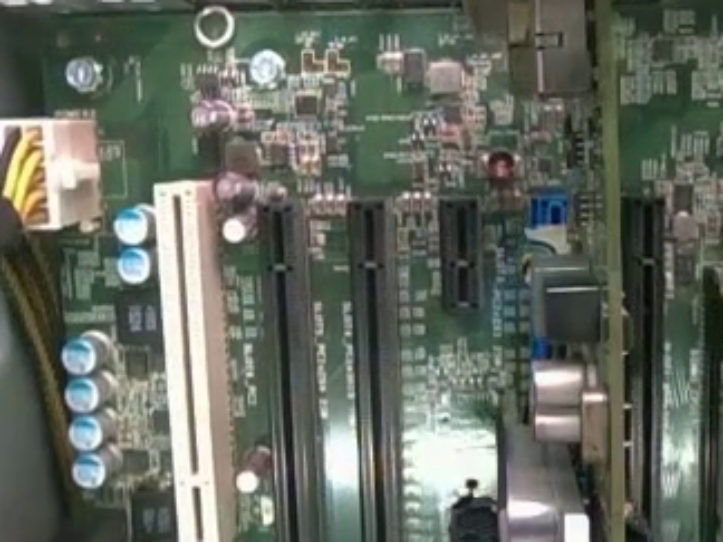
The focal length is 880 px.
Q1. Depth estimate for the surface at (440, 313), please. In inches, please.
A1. Approx. 8.1 inches.

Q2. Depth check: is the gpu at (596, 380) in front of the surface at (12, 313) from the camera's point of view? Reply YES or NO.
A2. YES.

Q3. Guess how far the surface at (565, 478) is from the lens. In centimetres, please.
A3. Approx. 12.4 centimetres.

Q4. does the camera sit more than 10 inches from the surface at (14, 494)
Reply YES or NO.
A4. NO.

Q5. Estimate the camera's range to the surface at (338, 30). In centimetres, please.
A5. Approx. 19.9 centimetres.

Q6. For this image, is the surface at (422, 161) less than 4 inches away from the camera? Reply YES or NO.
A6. NO.

